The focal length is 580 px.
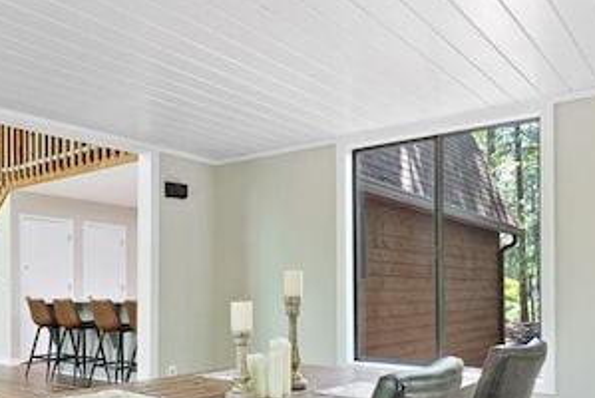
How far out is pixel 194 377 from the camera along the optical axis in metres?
2.49

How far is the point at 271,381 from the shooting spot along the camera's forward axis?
2.08 m

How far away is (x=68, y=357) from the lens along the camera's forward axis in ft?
21.6

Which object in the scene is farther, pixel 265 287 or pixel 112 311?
pixel 112 311

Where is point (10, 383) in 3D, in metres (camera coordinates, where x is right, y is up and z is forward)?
(-3.18, -2.02, 5.86)

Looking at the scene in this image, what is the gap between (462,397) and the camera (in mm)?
2267

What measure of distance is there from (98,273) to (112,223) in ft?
2.81

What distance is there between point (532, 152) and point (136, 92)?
2.32 meters

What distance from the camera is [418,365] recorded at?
401cm

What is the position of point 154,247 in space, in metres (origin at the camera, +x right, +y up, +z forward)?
(-1.10, -0.37, 4.33)

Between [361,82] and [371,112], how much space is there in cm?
56

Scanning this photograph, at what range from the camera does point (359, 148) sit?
4.30 metres

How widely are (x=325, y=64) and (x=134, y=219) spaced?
7273 millimetres

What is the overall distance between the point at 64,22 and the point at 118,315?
13.2 ft

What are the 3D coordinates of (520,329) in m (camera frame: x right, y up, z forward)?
(1.34, -0.82, 3.74)

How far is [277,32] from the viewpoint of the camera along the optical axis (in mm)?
2561

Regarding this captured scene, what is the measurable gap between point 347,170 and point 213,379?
2.19 metres

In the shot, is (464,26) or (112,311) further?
(112,311)

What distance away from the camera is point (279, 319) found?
4.43m

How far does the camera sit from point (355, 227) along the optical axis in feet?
13.9

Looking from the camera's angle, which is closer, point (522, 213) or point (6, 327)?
point (522, 213)

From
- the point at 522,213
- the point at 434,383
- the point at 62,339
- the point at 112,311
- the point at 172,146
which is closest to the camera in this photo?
the point at 434,383

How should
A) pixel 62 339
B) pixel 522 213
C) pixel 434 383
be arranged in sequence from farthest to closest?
pixel 62 339, pixel 522 213, pixel 434 383
